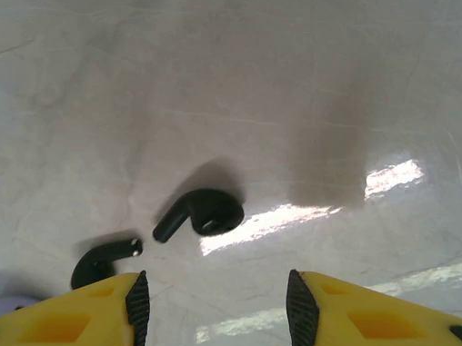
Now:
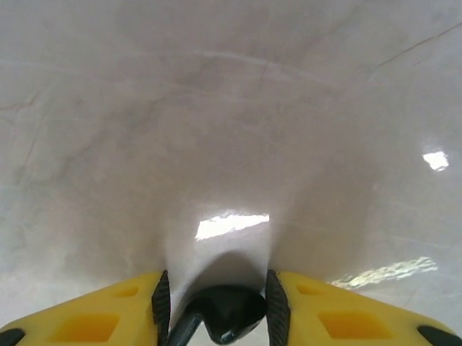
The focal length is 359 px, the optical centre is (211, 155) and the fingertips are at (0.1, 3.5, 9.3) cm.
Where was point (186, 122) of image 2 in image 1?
[144, 38]
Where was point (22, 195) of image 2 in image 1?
[38, 118]
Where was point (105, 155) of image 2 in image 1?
[91, 76]
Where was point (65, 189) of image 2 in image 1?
[67, 109]
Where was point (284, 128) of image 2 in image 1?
[219, 32]
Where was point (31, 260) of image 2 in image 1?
[53, 174]
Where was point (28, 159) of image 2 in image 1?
[38, 87]
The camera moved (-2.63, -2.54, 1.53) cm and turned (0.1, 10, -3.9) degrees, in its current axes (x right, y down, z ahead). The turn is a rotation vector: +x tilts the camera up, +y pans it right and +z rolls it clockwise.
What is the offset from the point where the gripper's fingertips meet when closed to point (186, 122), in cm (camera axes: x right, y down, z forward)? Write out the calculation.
In image 1: (144, 38)
Lens distortion: small
With the camera's turn undone = (144, 38) rotated by (-0.1, -10, 3.9) degrees = (85, 26)
Disparity in x = 85 - 186 = -101 px
Pixels from centre = 85 - 211 = -126 px
Depth = (focal length × move right - pixels from centre × move ahead) / disparity = (359 × (-2.63) - (-126) × 1.53) / (-101) = (-944.17 - (-192.78)) / (-101) = -751.39 / (-101) = 7.4 cm
Right of the camera = (x - centre x) × depth / focal length = (186 - 211) × 7.4 / 359 = -0.5 cm
Down from the camera = (y - centre y) × depth / focal length = (122 - 155) × 7.4 / 359 = -0.7 cm
From the fingertips = (right, down, depth) - fingertips = (-0.5, -0.7, 7.4) - (0.1, 3.5, 9.3) = (-0.6, -4.2, -1.9) cm
Between the fingers? no
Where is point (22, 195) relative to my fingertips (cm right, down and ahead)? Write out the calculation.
In image 1: (38, 118)
Lens distortion: small
With the camera's turn undone = (38, 118) rotated by (-0.1, -10, 3.9) degrees = (-44, 99)
Disparity in y = 99 - 195 = -96 px
Pixels from centre = 99 - 155 = -56 px
Depth = (focal length × move down - pixels from centre × move ahead) / disparity = (359 × (-2.54) - (-56) × 1.53) / (-96) = (-911.86 - (-85.68)) / (-96) = -826.18 / (-96) = 8.6 cm
Right of the camera = (x - centre x) × depth / focal length = (22 - 211) × 8.6 / 359 = -4.5 cm
Down from the camera = (y - centre y) × depth / focal length = (195 - 155) × 8.6 / 359 = 1.0 cm
From the fingertips = (right, down, depth) - fingertips = (-4.5, 1.0, 8.6) - (0.1, 3.5, 9.3) = (-4.6, -2.5, -0.7) cm
Between the fingers? no
